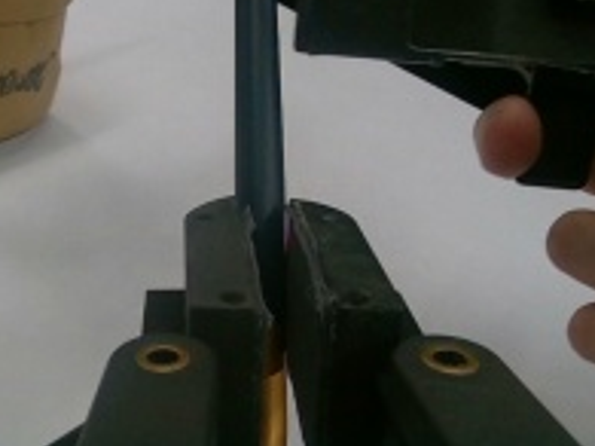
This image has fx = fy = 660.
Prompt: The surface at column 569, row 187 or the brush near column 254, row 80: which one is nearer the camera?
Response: The brush near column 254, row 80

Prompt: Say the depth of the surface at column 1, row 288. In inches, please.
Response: 8.6 in

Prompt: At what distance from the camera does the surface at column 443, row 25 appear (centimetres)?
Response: 12.3 cm

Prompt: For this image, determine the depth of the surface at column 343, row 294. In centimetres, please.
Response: 8.3 cm

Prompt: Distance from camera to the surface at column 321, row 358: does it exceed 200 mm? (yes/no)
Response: No

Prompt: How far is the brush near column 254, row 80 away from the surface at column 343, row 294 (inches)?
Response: 2.5 in

